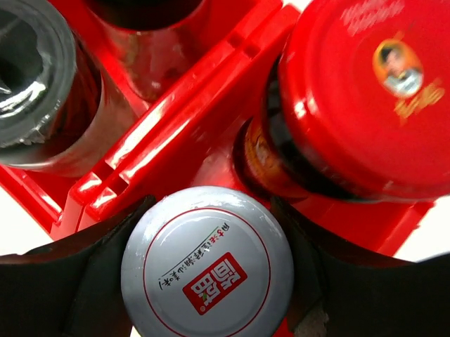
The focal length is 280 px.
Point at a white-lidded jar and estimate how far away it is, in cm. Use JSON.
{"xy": [207, 270], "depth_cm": 9.0}
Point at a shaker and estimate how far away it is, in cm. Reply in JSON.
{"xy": [35, 77], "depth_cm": 9.4}
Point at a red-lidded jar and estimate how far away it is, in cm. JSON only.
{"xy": [373, 91], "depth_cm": 7.0}
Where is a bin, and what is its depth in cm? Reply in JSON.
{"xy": [183, 119], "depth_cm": 12.6}
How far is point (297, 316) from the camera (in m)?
0.100
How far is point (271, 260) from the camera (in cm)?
9.3
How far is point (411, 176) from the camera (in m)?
0.068
